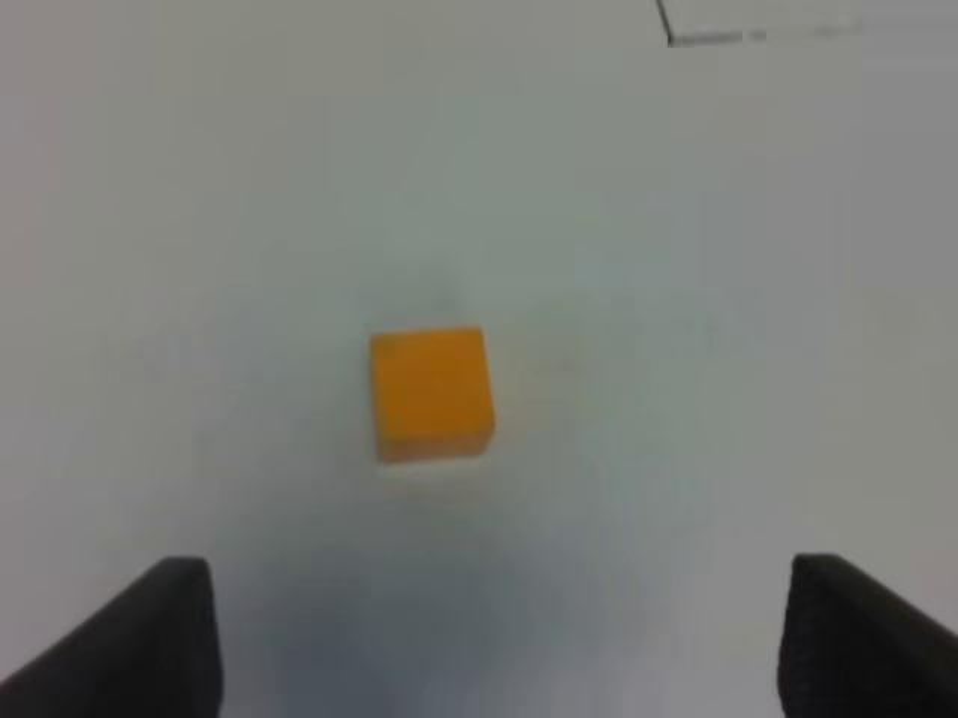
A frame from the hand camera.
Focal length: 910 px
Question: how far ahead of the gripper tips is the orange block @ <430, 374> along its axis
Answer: Still 7in.

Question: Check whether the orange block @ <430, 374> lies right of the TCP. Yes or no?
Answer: no

